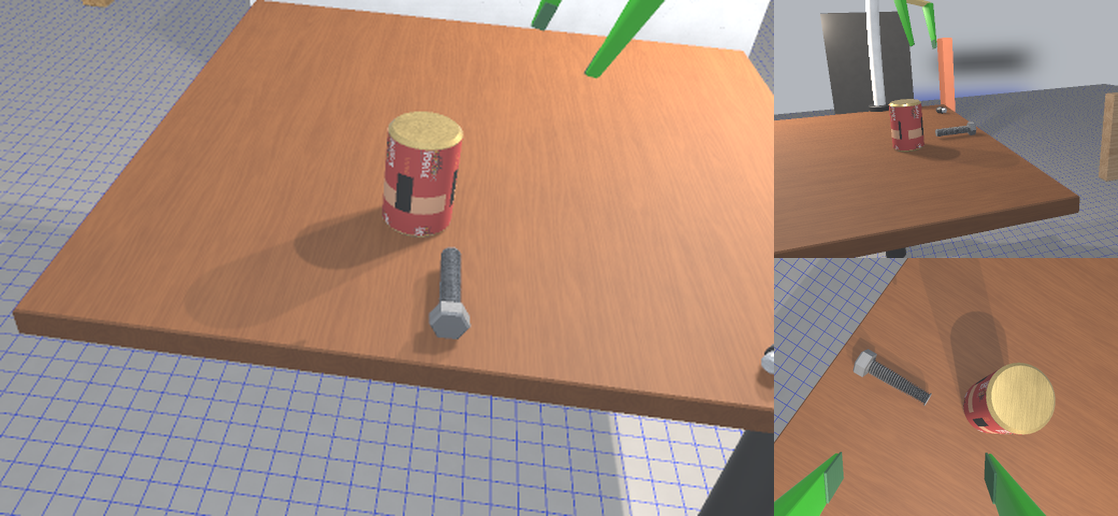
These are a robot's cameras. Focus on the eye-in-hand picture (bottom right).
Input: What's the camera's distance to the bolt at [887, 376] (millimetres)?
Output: 355 mm.
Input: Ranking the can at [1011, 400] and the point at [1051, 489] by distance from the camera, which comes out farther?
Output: The point at [1051, 489] is the more distant one.
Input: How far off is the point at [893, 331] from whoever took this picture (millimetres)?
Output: The depth is 389 mm.
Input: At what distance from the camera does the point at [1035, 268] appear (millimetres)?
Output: Roughly 441 mm.
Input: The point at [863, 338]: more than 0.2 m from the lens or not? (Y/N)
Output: Y
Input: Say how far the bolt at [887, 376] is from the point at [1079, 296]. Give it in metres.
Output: roughly 0.321 m
